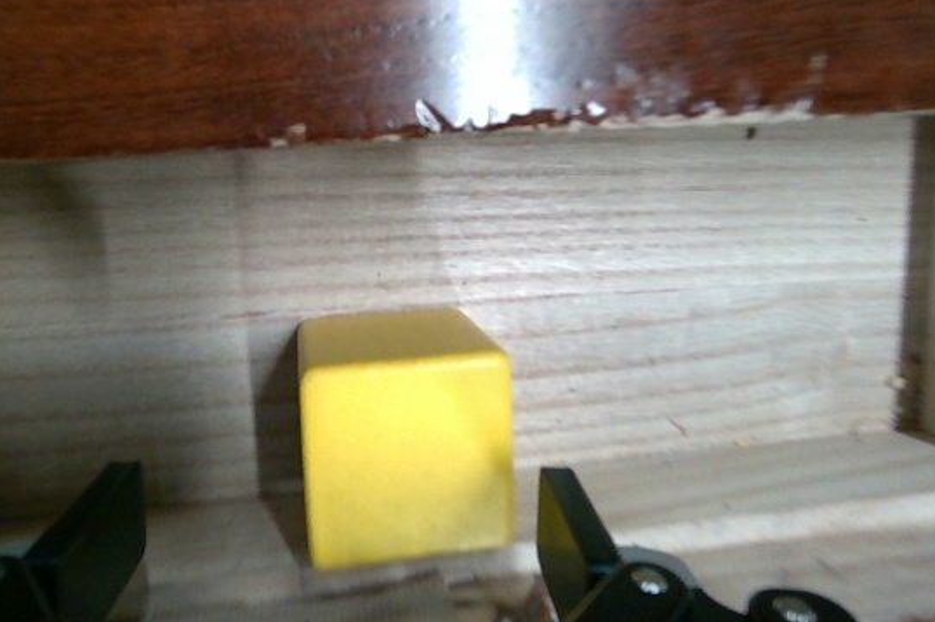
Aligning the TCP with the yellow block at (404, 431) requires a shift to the right.
